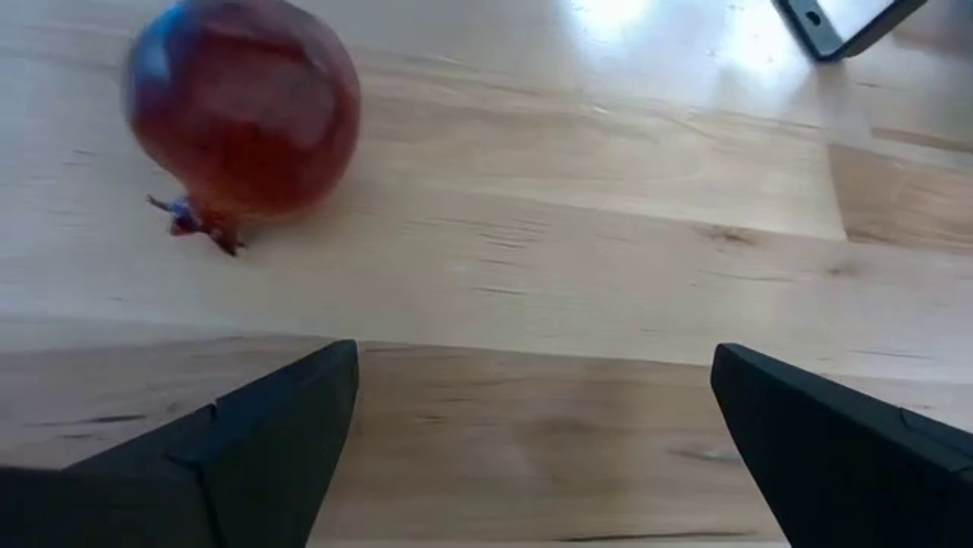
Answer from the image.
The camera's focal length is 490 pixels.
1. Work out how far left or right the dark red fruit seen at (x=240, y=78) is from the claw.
59 millimetres left
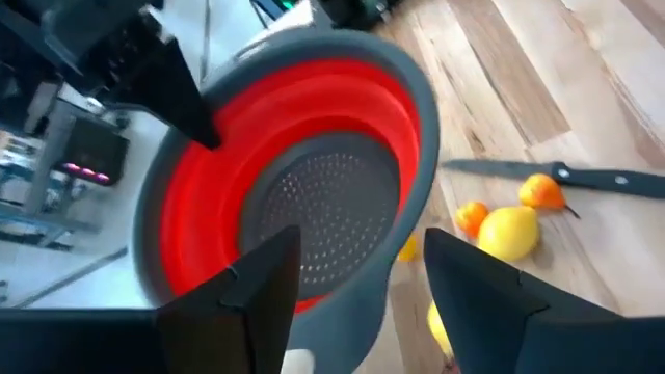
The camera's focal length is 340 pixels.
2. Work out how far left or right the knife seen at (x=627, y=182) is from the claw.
224 millimetres right
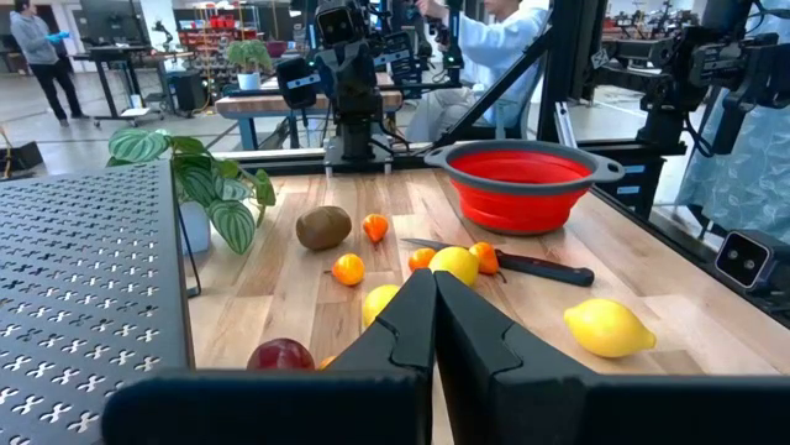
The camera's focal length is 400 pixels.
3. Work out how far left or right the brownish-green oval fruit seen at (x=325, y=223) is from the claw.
100 millimetres left
